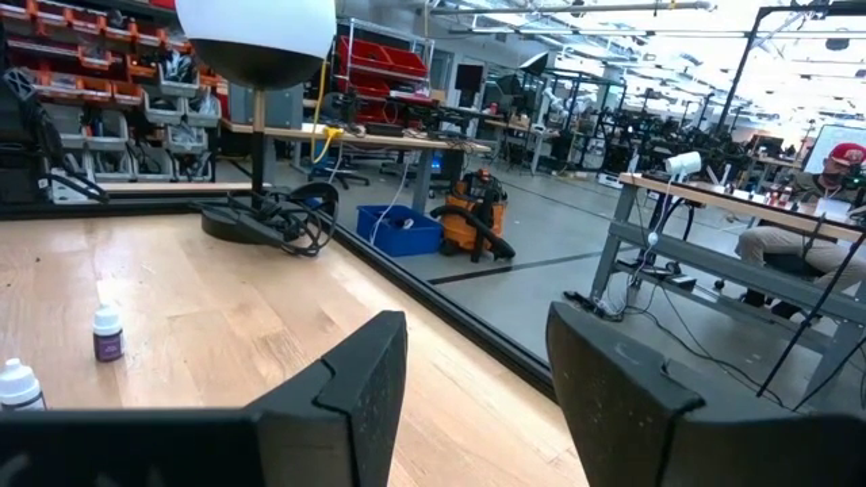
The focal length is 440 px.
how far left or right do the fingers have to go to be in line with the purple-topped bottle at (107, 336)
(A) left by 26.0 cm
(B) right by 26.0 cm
(A) left by 26.0 cm
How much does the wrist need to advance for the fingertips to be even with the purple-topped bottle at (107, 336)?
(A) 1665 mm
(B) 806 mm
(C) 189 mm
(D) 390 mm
(C) 189 mm
